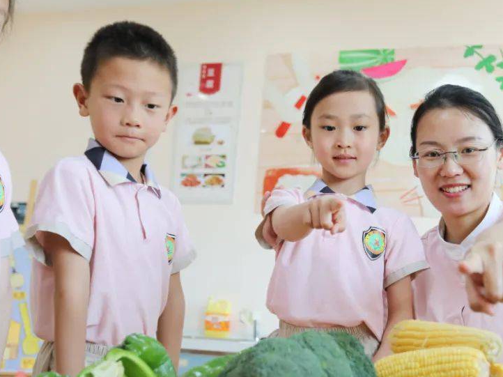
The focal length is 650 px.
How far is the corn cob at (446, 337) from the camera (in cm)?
112.6
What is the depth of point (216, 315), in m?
3.973
